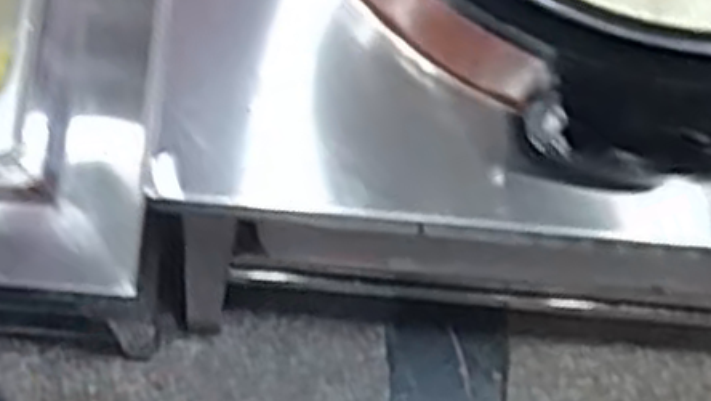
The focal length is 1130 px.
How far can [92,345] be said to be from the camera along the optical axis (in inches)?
54.04

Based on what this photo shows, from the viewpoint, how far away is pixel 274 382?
1.405 meters

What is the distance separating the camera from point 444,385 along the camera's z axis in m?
1.435

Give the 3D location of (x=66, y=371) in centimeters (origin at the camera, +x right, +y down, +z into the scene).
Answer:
(-35.6, 21.1, 136.2)

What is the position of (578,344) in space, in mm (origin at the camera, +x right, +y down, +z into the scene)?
(274, 178, 1467)

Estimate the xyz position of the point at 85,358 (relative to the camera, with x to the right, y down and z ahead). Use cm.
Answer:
(-33.3, 19.6, 137.0)

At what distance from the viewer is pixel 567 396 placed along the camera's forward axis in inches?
56.78

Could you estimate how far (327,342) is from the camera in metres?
1.422

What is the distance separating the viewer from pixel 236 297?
1.422 m

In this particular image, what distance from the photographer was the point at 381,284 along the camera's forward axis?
99.2 centimetres

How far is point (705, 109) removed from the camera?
1.999ft

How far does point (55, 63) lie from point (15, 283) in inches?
5.48

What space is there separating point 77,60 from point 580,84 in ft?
0.969

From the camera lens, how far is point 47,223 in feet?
2.125
